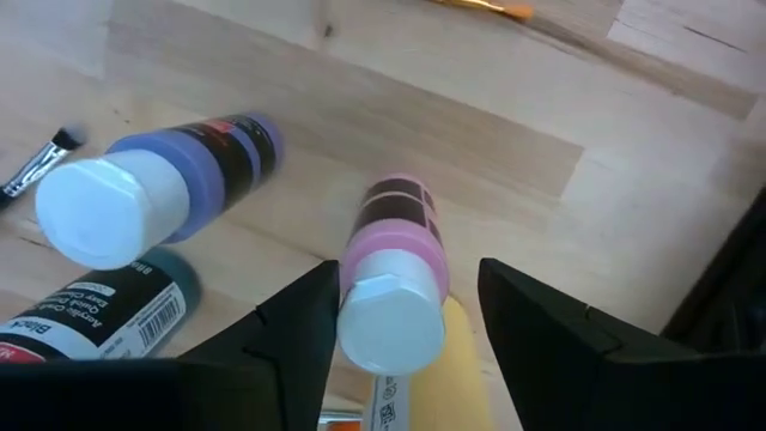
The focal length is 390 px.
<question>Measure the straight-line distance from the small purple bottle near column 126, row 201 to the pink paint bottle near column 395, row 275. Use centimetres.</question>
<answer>About 6.5 cm</answer>
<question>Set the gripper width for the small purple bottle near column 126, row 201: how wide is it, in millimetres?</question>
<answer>About 31 mm</answer>
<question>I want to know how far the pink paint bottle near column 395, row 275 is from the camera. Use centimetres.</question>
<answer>About 9.1 cm</answer>
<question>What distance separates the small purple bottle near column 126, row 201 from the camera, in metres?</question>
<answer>About 0.089 m</answer>
